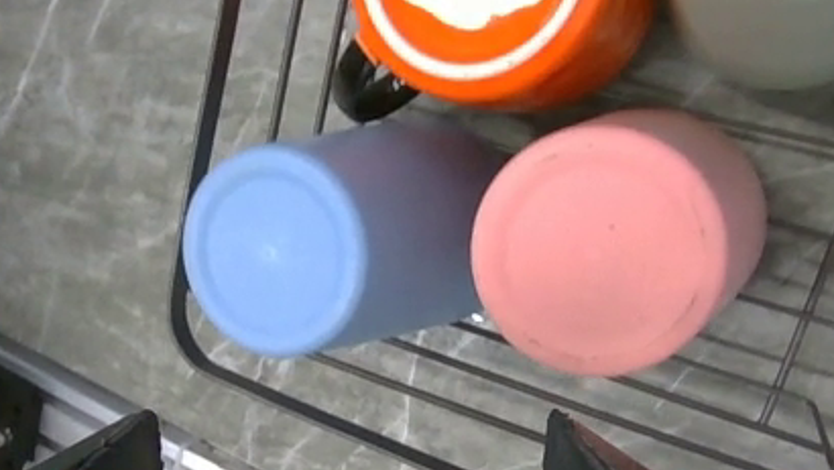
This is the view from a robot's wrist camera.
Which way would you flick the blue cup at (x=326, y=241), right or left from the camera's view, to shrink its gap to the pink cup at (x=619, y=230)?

right

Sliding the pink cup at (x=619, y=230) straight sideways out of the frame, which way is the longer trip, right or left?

left

